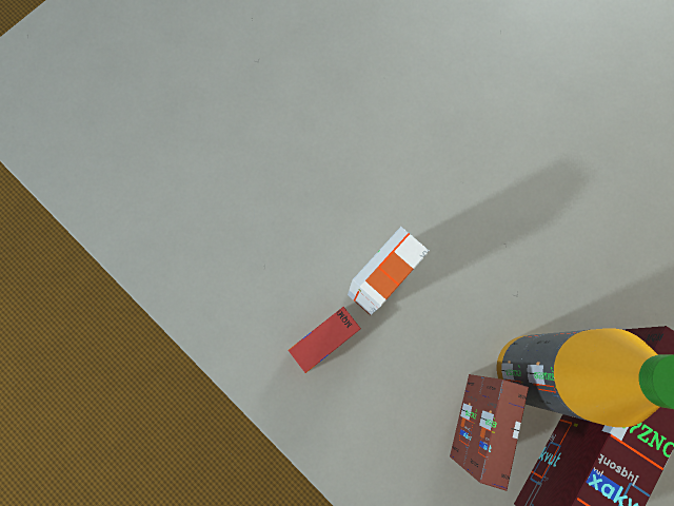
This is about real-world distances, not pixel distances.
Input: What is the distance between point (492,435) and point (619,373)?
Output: 111 millimeters.
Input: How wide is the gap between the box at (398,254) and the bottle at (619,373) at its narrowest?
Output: 116 millimeters.
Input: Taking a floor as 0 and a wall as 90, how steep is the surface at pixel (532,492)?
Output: 90 degrees.
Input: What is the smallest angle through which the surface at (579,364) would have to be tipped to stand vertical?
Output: 25 degrees.
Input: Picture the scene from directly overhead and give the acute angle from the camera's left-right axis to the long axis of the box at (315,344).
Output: 38 degrees.
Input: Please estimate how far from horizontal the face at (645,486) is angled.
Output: 0 degrees.
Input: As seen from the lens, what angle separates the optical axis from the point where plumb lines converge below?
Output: 11 degrees.
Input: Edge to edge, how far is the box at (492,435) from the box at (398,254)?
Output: 107 millimeters.
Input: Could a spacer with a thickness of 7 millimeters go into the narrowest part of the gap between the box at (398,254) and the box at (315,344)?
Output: Yes.
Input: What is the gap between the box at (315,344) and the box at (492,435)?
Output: 113 millimeters.
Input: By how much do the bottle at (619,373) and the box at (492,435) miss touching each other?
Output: 9 millimeters.
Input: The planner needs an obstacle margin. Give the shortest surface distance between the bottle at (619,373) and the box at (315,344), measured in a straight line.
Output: 136 millimeters.
